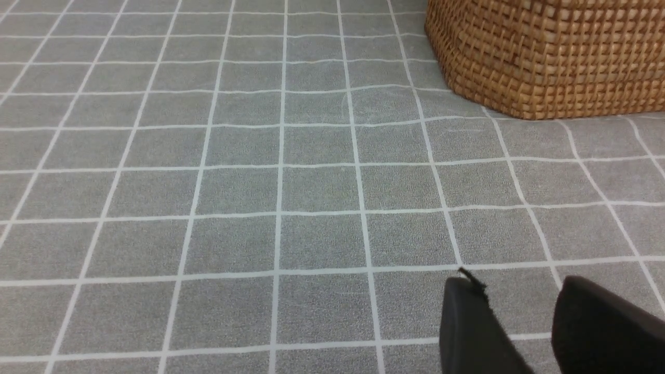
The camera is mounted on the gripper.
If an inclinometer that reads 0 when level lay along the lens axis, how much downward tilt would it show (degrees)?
47

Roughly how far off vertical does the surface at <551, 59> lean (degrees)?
5

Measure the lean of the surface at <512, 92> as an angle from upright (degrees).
5

